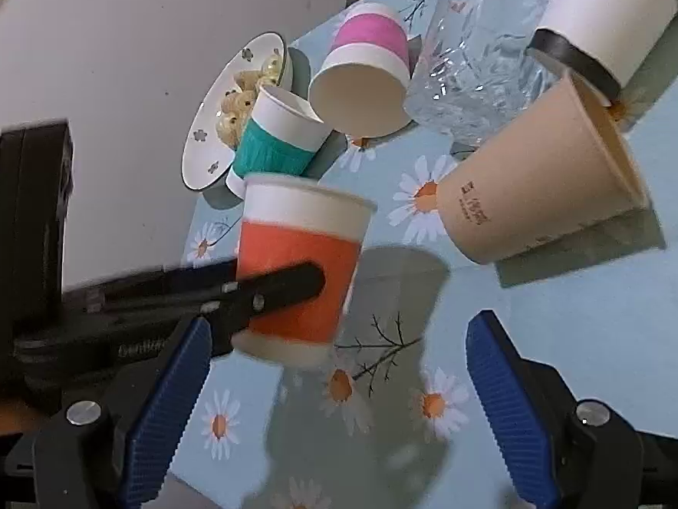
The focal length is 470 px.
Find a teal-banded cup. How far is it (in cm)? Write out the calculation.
Position in the image: (281, 139)
Edges: (243, 132), (307, 166)
Size in pixels = sqrt((307 - 243)^2 + (166 - 132)^2) = 72 px
Actual size: about 6.1 cm
Distance from the camera = focal length * actual size / size in pixels = 470 * 6.1 / 72 = 39.8 cm
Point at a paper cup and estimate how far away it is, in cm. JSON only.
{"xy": [558, 170], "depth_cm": 17.4}
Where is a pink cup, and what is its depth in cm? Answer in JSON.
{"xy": [358, 90], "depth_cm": 32.2}
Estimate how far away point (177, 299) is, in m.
0.18
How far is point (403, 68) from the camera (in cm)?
31.5
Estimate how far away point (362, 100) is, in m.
0.33
